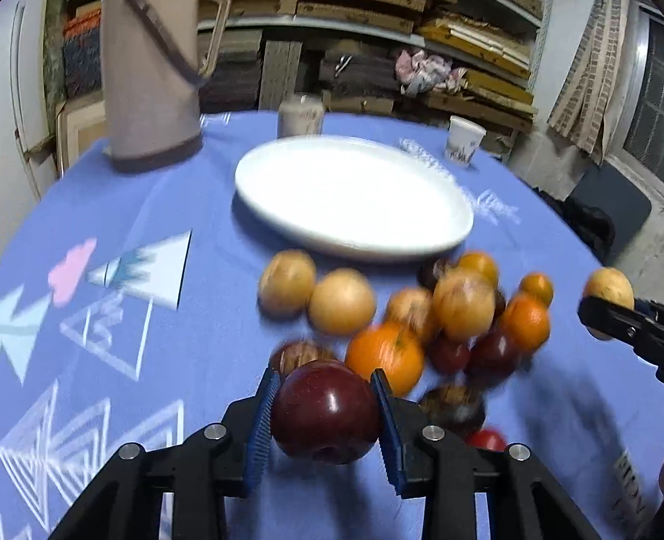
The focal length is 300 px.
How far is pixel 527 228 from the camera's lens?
1.227ft

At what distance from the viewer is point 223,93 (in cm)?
112.6

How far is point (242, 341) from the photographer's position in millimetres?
184

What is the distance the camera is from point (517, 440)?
14.7 cm

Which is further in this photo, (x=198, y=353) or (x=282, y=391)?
(x=198, y=353)

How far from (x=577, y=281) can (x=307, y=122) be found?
0.428 m

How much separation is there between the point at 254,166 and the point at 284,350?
0.230m

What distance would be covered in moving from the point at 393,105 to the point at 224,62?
838 millimetres

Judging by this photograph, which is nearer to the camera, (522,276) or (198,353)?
(198,353)

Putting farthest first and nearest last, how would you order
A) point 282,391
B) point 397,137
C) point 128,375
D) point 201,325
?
point 397,137
point 201,325
point 128,375
point 282,391

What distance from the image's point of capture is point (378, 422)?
0.301 ft

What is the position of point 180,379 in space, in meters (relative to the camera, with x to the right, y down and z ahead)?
(-0.094, 0.065, 0.156)

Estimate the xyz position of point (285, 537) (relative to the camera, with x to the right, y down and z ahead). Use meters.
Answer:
(-0.022, 0.130, 0.099)

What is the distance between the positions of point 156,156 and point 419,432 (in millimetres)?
448

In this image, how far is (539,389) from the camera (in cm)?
17.9

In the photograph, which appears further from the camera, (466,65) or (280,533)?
(466,65)

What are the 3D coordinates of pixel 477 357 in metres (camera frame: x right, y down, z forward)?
(0.097, 0.055, 0.173)

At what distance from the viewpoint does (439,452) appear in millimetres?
62

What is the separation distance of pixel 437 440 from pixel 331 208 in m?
0.260

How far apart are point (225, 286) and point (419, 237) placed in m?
0.186

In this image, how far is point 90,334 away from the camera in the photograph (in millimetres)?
163

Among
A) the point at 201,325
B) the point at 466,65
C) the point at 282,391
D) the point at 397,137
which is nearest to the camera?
the point at 282,391

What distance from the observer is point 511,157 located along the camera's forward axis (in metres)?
1.558
